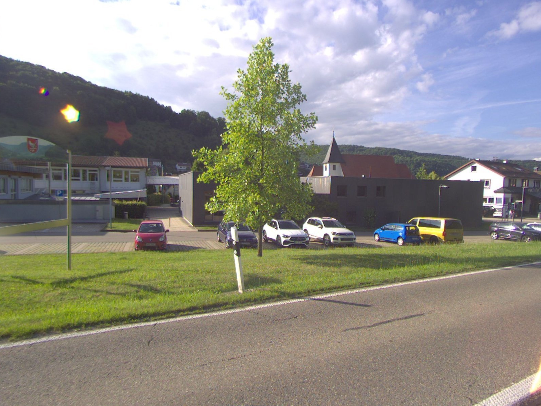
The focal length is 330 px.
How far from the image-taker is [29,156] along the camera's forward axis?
8517 mm

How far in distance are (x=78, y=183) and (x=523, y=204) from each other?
76.5 meters

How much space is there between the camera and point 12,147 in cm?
801

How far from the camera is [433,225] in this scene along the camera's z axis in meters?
24.1

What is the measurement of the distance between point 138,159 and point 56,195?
2297cm

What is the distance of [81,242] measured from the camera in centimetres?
1887

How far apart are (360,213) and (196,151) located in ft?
93.2

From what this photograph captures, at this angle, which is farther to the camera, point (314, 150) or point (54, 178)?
point (54, 178)

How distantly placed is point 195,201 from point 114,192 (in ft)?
51.5

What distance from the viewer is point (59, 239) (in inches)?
774

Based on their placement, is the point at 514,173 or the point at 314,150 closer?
the point at 314,150

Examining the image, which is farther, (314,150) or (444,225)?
(444,225)

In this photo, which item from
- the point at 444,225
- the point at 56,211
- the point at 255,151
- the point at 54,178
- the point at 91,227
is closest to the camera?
the point at 255,151

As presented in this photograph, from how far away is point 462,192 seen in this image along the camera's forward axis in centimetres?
4272

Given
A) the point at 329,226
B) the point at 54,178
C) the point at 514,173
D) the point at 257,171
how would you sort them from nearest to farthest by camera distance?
the point at 257,171, the point at 329,226, the point at 54,178, the point at 514,173

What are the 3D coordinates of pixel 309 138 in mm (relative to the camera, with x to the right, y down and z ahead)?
(1502, -2411, 13083)

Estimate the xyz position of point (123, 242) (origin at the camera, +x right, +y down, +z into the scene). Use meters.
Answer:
(-8.64, 2.22, 19.28)

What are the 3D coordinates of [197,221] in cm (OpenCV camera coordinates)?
(-690, 165, 3119)

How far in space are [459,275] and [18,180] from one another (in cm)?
4156

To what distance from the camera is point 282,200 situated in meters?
11.8

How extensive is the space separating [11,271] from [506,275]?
1211 cm

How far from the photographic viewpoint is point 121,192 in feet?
134

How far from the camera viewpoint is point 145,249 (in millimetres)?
16585
